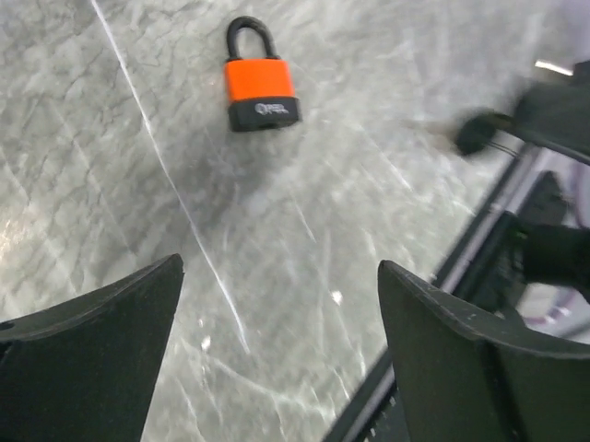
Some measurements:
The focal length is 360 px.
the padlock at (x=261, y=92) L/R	left
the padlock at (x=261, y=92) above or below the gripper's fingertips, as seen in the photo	above
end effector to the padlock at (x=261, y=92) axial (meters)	0.126
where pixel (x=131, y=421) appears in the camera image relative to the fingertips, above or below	below
